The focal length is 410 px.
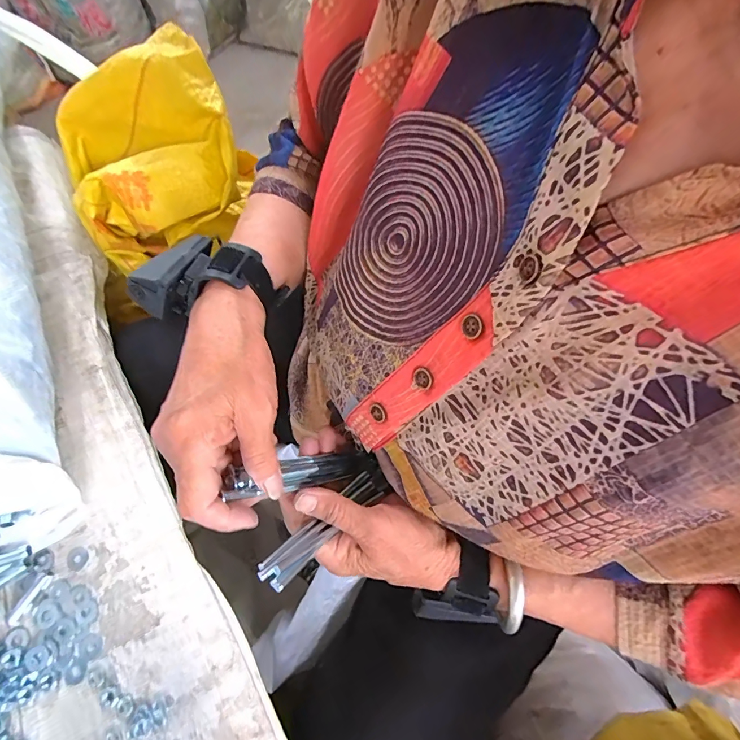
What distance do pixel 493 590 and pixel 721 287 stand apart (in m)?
0.225

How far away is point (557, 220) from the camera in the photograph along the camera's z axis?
0.171 meters

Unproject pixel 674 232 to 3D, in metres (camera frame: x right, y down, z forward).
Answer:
(0.105, -0.047, 0.149)

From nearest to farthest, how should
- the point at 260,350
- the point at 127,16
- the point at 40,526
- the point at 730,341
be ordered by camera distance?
the point at 730,341 < the point at 260,350 < the point at 40,526 < the point at 127,16

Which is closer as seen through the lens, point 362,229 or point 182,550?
point 362,229

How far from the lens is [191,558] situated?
352mm

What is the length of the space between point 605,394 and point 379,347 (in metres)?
0.121

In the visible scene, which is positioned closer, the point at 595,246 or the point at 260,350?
the point at 595,246

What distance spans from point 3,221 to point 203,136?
0.218 m

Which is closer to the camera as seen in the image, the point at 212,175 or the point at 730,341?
the point at 730,341

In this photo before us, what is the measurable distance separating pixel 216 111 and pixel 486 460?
1.355 ft

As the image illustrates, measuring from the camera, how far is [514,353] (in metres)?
0.211

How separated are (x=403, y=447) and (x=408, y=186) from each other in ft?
0.494

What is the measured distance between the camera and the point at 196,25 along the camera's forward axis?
4.426 feet

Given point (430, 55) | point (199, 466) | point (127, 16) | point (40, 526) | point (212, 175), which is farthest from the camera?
point (127, 16)

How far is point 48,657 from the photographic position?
1.036ft

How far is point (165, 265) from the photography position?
268mm

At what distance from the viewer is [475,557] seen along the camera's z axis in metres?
0.287

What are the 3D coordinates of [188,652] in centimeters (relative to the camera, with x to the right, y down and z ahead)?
(-15.2, 23.6, 32.4)

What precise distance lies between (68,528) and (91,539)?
0.085ft

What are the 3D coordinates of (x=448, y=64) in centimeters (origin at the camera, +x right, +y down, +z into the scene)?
(3.2, -12.8, 17.7)

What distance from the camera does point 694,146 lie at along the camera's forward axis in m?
0.145

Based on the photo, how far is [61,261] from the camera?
0.453m
